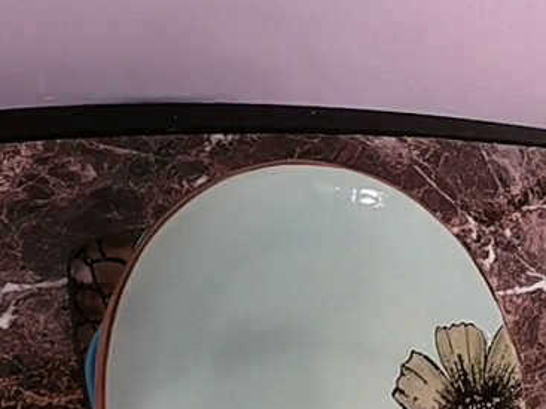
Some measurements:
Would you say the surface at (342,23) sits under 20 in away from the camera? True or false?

True.

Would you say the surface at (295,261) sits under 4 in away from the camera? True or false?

False.

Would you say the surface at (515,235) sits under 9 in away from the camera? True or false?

False.

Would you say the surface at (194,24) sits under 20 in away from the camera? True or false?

True.

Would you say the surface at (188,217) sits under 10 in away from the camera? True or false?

True.

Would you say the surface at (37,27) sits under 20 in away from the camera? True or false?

True.

